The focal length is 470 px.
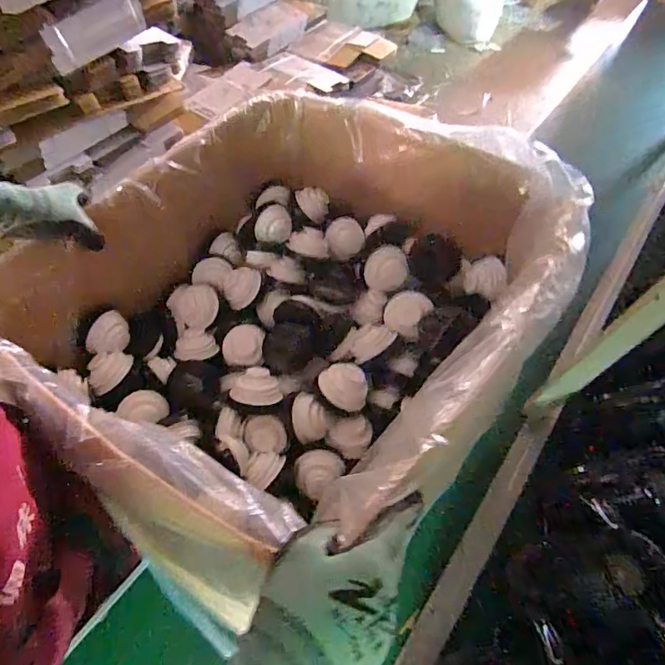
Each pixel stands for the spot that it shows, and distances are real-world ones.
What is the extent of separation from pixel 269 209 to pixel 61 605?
630mm

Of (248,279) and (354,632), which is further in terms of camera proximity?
(248,279)

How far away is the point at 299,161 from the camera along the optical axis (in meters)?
0.800

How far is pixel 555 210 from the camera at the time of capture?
0.601 metres

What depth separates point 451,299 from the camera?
0.749m

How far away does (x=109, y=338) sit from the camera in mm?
636

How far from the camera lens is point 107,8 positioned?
40.29 inches

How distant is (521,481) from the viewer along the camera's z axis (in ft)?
2.579

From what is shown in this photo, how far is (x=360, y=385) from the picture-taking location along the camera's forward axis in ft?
2.109

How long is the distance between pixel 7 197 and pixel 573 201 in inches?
24.91

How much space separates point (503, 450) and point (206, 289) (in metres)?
0.563

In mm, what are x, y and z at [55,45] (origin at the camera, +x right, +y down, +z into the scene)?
(-601, -620, 938)

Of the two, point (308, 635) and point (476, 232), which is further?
point (476, 232)

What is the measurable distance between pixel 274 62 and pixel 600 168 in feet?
4.586

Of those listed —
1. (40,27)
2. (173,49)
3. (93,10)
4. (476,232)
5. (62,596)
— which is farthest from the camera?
(173,49)

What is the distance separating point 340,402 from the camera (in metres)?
0.633

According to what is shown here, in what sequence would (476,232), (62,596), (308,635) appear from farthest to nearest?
(476,232) > (62,596) > (308,635)

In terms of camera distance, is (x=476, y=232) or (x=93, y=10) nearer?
(x=476, y=232)

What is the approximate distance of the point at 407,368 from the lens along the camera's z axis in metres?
0.677

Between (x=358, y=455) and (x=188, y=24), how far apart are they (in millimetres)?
2299

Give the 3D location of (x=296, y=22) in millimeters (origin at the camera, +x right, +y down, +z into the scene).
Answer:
(-194, -1477, 2242)

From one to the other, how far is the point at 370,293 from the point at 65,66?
34.34 inches

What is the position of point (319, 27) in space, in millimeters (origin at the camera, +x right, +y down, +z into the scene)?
(-86, -1484, 2307)
